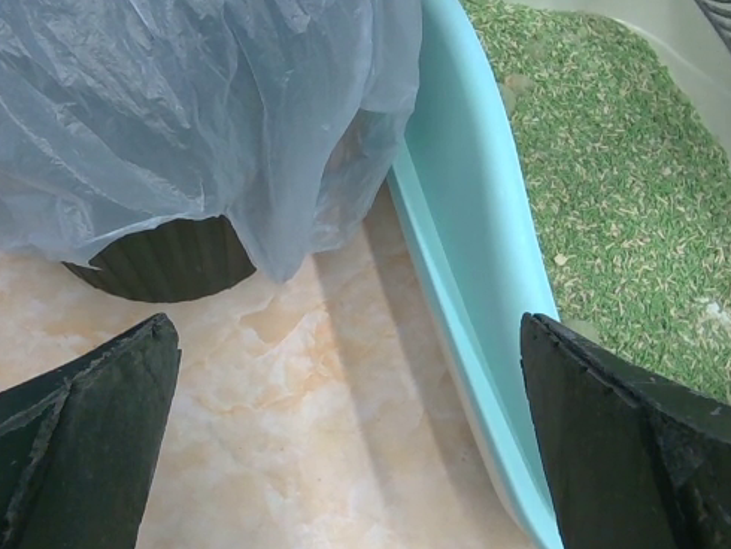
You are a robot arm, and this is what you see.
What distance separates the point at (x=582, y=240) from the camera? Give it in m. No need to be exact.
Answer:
0.43m
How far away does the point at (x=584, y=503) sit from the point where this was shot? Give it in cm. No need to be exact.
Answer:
11cm
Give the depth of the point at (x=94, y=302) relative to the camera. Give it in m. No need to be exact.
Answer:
0.38m
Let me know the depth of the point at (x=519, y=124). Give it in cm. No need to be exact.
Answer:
47cm
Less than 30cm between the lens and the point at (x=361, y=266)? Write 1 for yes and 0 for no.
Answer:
0
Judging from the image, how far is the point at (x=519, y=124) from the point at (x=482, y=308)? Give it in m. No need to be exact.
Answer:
0.23m
